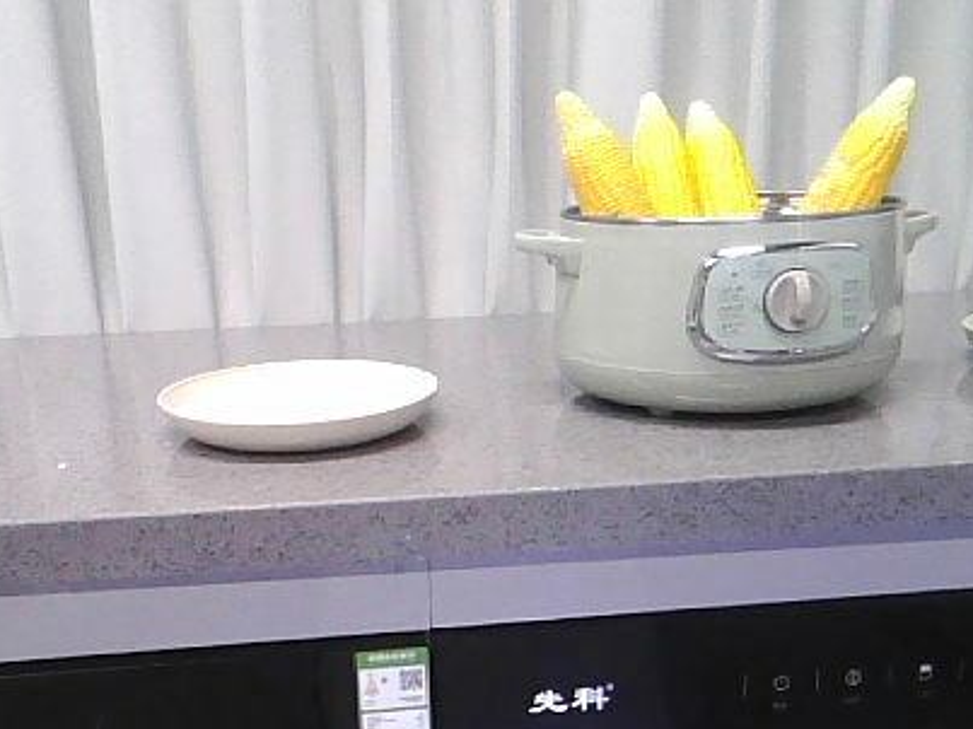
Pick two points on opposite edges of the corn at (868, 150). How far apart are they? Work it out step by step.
Physical size ≈ 4.1 cm
Endpoints: (844, 136), (895, 167)
Size in the image = √((895 − 844)² + (167 − 136)²) = 60 px
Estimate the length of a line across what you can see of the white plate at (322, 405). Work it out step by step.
Physical size ≈ 18.3 cm
Endpoints: (160, 405), (426, 405)
Size in the image = 426 − 160 = 266 px
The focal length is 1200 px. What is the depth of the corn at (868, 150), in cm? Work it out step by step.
Depth = focal length × physical size ÷ size in the image = 1200 × 4.1 ÷ 60 = 82.0 cm
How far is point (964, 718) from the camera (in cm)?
75.4
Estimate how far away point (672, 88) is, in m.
1.24
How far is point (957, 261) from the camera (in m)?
1.36
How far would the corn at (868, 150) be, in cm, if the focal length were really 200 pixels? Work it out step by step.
Depth = focal length × physical size ÷ size in the image = 200 × 4.1 ÷ 60 = 13.7 cm
